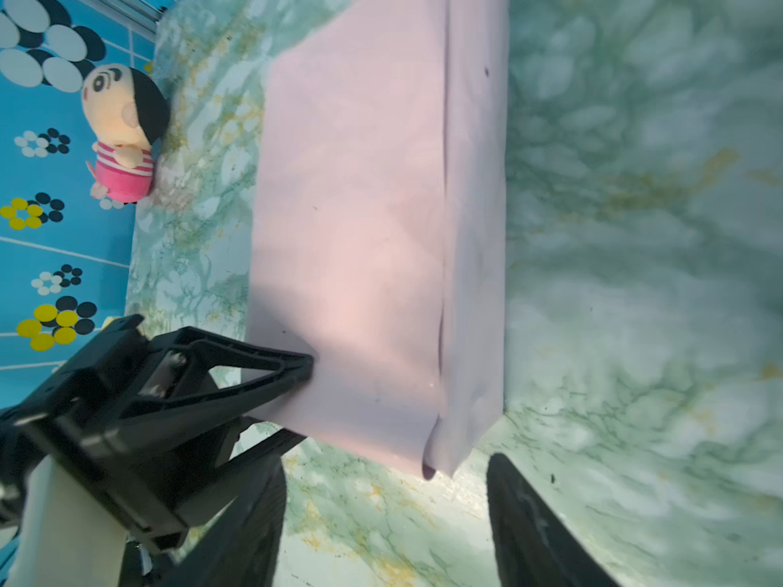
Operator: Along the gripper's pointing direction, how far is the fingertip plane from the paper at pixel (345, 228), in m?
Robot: The paper at pixel (345, 228): 0.086 m.
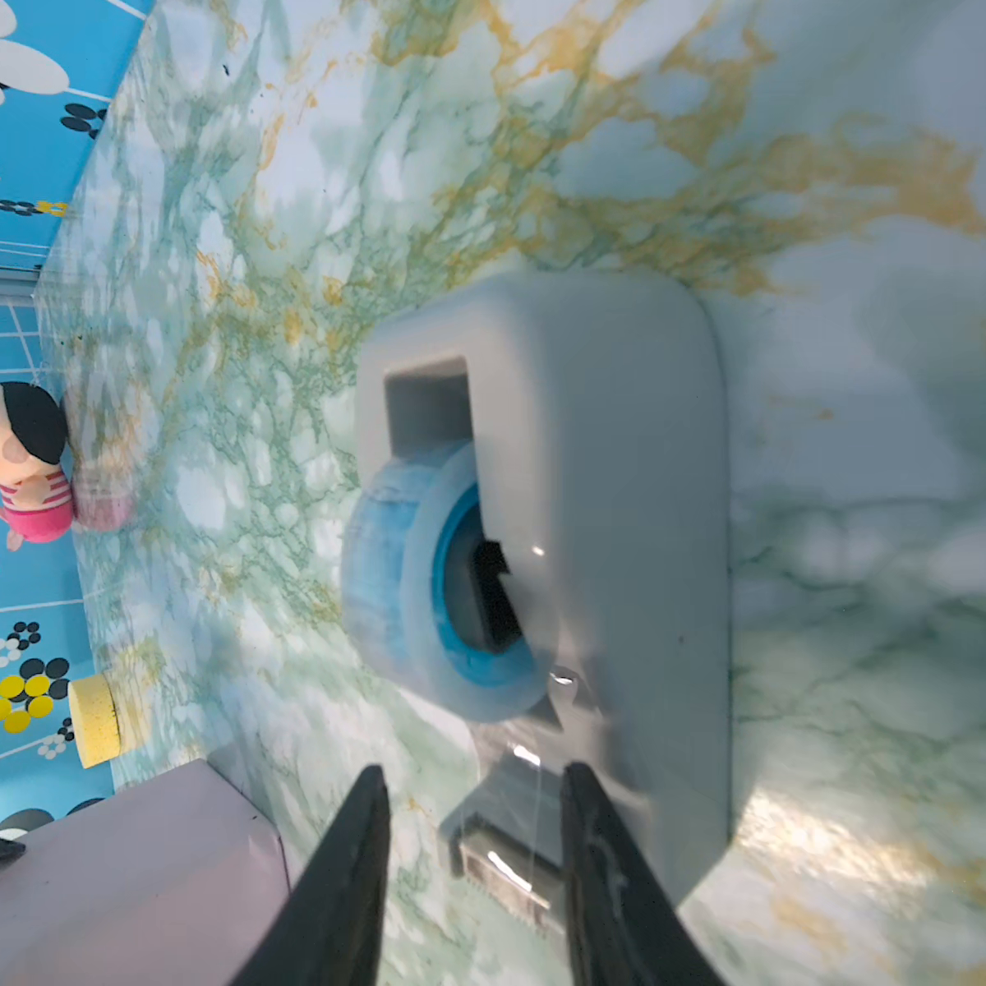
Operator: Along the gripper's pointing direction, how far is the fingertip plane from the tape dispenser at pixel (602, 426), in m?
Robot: The tape dispenser at pixel (602, 426): 0.015 m.
